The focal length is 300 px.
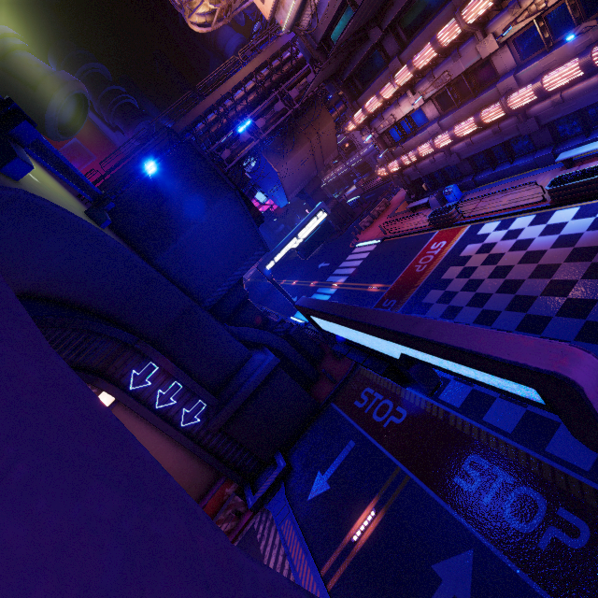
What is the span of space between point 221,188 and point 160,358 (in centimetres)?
804

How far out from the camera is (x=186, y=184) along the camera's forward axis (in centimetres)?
1297

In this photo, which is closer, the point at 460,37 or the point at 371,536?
the point at 371,536

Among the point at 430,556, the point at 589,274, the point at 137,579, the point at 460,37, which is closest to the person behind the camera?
the point at 137,579

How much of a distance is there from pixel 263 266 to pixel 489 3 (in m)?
15.7

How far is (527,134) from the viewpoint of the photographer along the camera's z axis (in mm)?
16703

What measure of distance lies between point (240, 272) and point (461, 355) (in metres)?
15.4

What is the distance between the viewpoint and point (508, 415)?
363 inches

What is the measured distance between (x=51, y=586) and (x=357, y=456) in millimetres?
12997

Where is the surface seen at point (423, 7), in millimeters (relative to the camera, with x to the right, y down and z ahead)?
(6838, -15955, 16391)

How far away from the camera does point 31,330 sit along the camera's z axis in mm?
1516

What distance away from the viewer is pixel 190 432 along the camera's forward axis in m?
14.0

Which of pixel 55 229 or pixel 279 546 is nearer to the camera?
pixel 55 229

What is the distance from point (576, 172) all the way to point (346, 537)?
59.6 ft

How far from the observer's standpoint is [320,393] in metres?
16.5

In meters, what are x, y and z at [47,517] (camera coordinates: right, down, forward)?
(-0.69, 0.60, 0.82)

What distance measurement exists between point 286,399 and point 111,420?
14.4 metres

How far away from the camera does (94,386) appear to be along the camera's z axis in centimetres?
1220

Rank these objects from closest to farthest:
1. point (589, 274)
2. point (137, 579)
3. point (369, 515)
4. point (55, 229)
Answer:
point (137, 579) → point (55, 229) → point (369, 515) → point (589, 274)

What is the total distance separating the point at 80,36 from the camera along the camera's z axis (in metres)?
65.1

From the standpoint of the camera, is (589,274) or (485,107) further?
(485,107)

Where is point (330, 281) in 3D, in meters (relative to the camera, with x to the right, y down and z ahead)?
(3.06, -1.69, 29.22)

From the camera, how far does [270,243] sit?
66.9 metres
